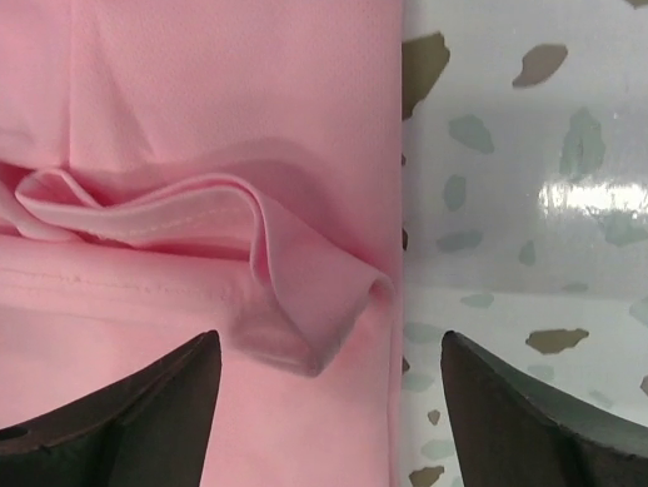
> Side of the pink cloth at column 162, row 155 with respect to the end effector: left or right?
left
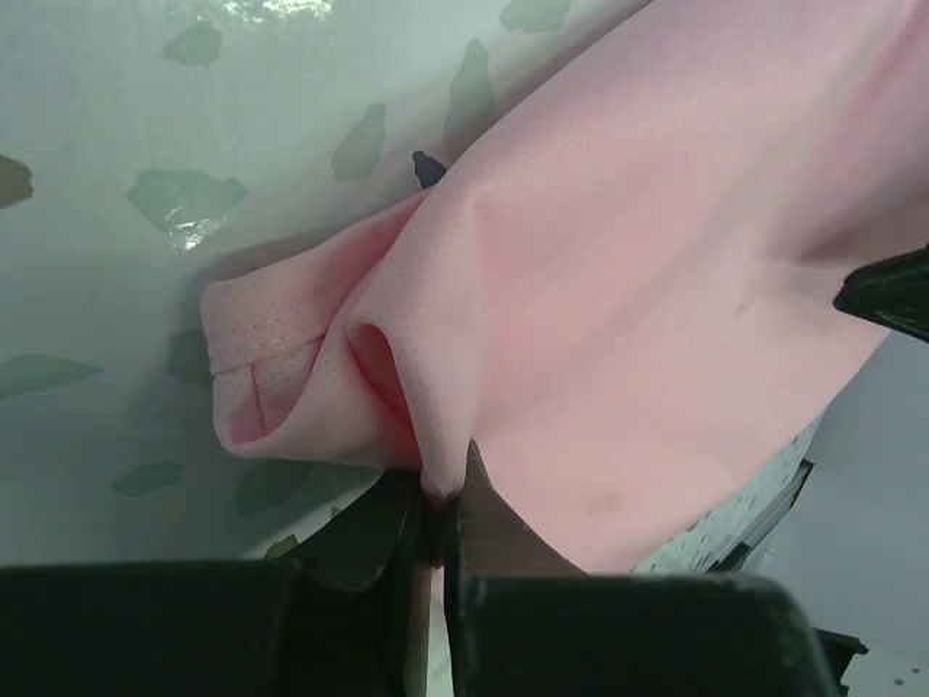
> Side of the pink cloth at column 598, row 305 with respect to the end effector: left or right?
right
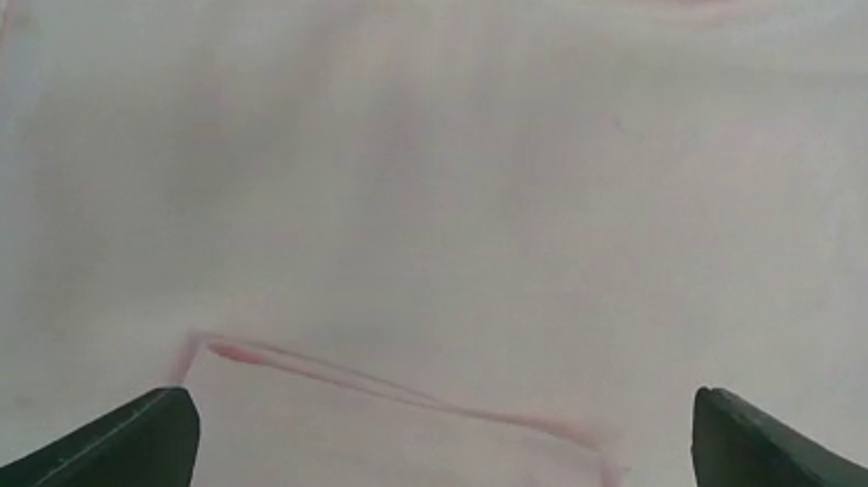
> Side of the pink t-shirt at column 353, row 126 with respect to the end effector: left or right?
left
